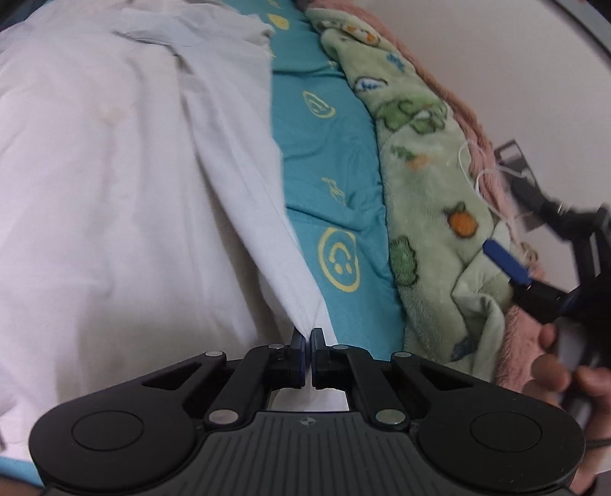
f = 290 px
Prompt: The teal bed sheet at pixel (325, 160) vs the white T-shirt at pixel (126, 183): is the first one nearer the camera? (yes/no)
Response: No.

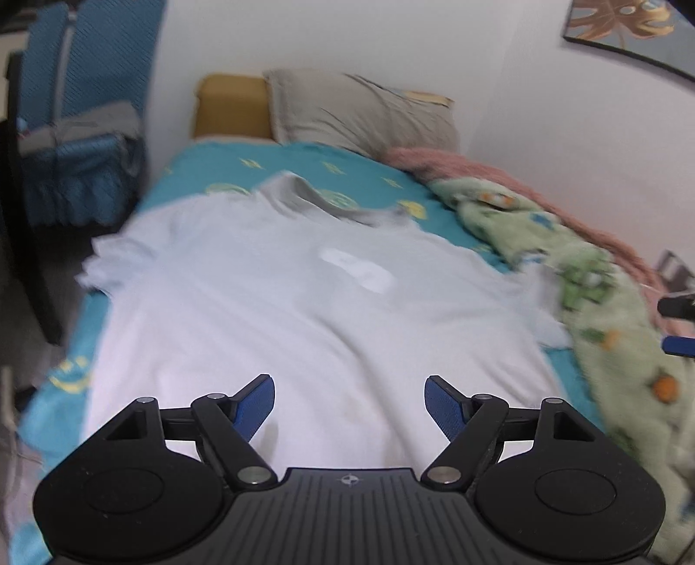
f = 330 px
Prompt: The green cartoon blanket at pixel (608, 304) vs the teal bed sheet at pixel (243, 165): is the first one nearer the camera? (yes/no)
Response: Yes.

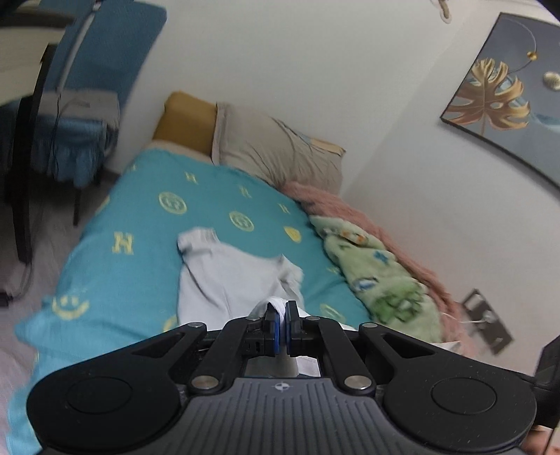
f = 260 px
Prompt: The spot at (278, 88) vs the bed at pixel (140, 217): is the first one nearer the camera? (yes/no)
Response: No.

